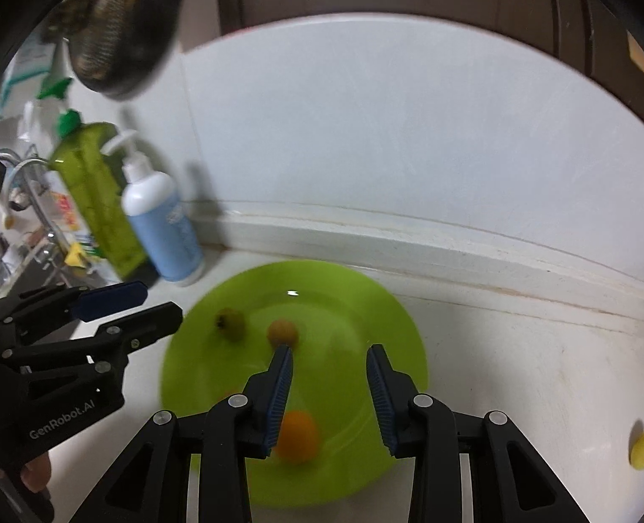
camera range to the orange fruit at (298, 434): 0.134 m
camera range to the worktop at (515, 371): 0.174 m
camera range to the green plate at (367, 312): 0.222 m
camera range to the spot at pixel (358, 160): 0.220 m
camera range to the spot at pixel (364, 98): 0.178 m
